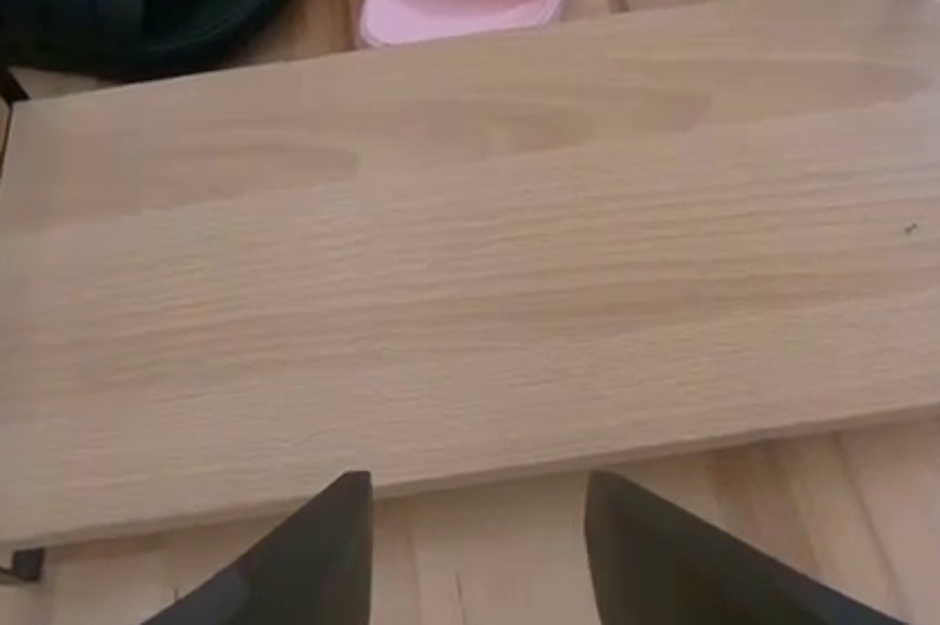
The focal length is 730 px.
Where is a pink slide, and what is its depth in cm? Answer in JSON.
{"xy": [434, 1], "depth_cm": 35.7}
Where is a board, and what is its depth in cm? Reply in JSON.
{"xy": [637, 235], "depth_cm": 26.0}
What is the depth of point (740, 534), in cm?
25.5
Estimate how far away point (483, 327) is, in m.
0.25
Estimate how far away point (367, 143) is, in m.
0.29
